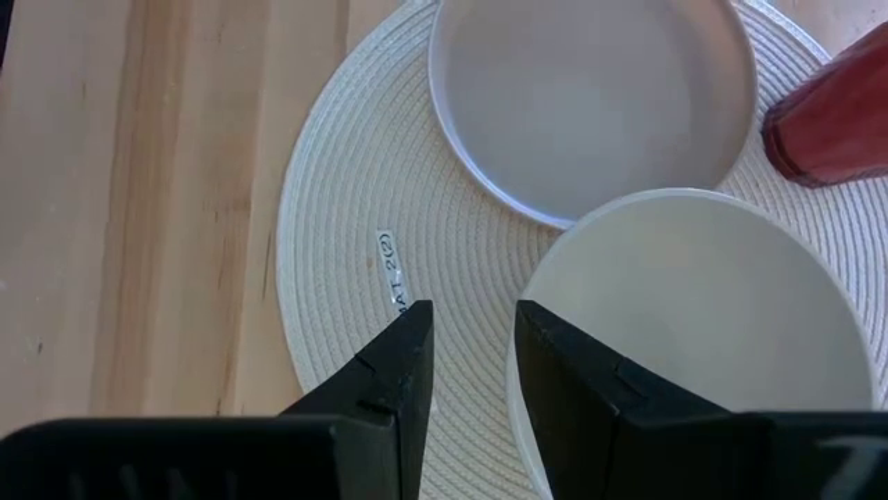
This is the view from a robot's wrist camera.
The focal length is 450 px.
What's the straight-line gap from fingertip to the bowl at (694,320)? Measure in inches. 7.4
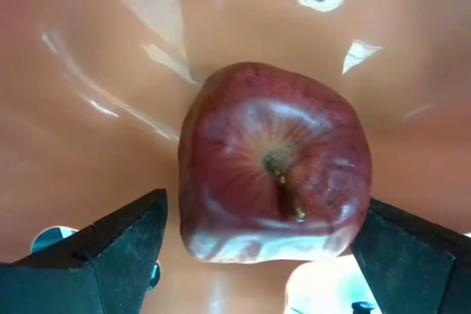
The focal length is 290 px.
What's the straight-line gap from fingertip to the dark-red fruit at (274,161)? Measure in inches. 1.4
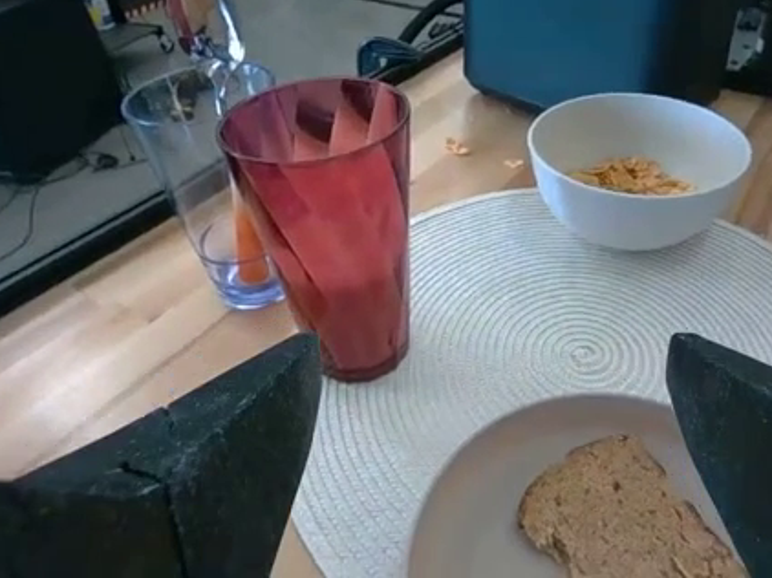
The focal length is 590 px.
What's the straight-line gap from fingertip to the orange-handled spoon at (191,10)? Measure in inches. 12.1
